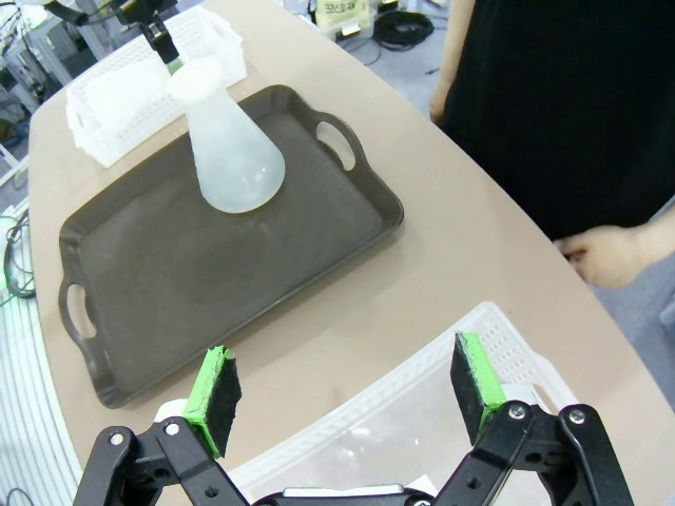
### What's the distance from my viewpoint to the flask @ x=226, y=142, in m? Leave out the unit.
0.350

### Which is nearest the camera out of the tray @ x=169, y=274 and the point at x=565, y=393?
point at x=565, y=393

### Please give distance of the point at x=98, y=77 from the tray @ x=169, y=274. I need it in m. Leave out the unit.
0.440

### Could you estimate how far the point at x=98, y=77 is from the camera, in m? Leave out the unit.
0.541

